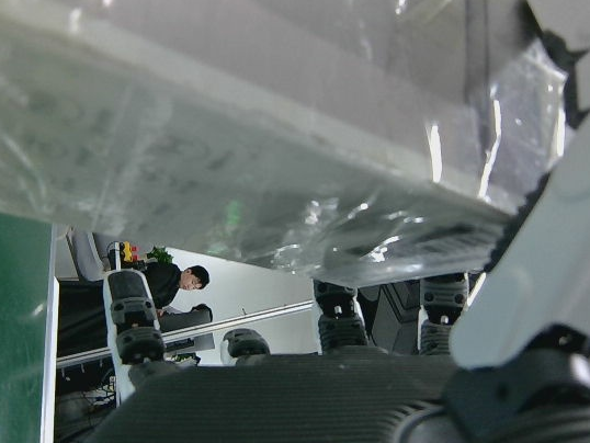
ok so point (324, 227) and point (575, 259), which one is further away from the camera in this shot
Answer: point (324, 227)
Which is the more distant of point (235, 438) and point (337, 44)?
Answer: point (337, 44)
Of point (202, 66) and point (71, 139), which is a longer way from the camera?
Answer: point (71, 139)
What's the camera's distance to point (485, 421)? Report lengths in millimetres. A rough figure will do.
Answer: 92
How far off is point (71, 139) from point (202, 66)? Report lengths in millimetres. A rough figure will do.
Answer: 55
How far from point (324, 227) is point (575, 259)? Report lengths in millimetres. A rough figure will do.
Answer: 107
